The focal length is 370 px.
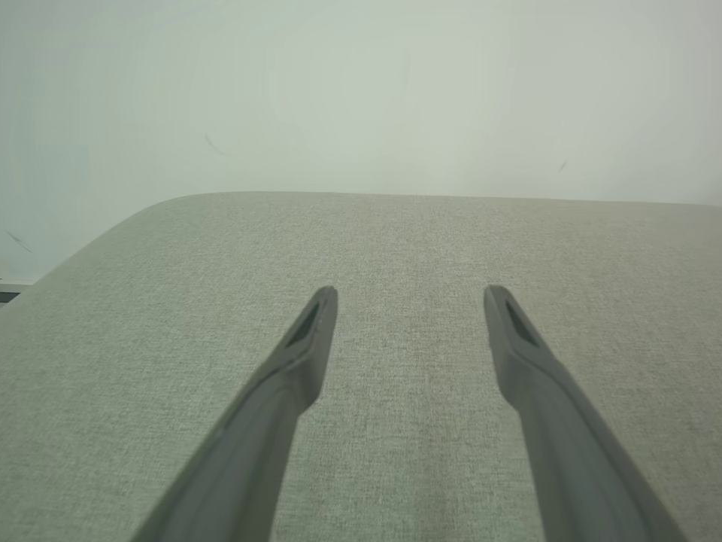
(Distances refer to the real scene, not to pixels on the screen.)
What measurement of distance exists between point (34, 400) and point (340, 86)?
0.543m

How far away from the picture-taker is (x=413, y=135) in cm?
61.1

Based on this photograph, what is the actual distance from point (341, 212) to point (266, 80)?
0.325m

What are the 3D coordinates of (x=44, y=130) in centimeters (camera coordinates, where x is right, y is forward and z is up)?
(-54.4, 67.4, 24.2)

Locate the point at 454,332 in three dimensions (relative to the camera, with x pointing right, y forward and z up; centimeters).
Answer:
(6.3, 23.8, -4.1)

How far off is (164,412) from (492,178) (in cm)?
59.0

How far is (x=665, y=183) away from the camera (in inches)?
22.99

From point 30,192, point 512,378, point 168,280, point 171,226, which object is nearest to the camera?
point 512,378

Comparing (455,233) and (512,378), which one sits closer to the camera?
(512,378)

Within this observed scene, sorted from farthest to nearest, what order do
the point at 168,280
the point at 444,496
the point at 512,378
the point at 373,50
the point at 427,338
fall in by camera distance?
the point at 373,50 → the point at 168,280 → the point at 427,338 → the point at 444,496 → the point at 512,378

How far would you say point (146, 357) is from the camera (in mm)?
246

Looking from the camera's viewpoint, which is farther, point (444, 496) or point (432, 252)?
point (432, 252)

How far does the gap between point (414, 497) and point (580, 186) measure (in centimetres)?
63.4

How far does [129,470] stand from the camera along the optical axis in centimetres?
18.8

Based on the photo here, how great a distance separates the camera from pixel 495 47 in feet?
1.752

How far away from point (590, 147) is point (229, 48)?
0.601m

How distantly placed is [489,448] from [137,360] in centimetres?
22.2

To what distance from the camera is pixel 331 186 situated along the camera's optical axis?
2.190ft

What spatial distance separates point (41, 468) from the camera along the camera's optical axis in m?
0.192

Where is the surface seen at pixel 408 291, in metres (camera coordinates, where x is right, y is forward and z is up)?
(0.036, 0.276, -0.016)

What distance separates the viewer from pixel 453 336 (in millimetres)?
234

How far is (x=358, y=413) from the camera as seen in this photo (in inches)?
7.81

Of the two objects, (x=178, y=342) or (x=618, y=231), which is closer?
(x=178, y=342)
